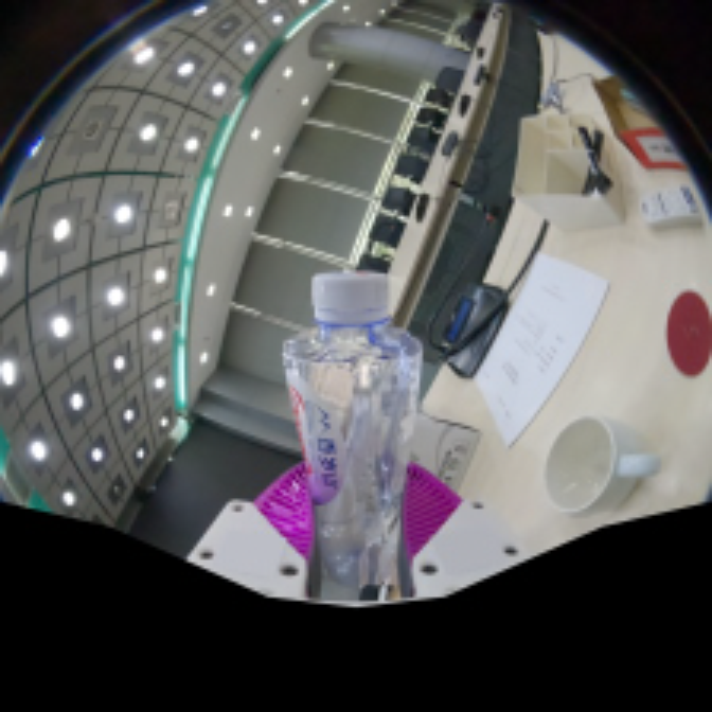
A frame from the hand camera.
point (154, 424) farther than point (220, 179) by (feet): 1.5
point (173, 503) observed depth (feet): 9.0
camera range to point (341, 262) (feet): 16.1
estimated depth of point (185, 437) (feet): 12.5
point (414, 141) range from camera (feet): 12.9
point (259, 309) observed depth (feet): 16.7
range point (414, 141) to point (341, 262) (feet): 9.2
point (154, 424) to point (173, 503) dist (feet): 3.8
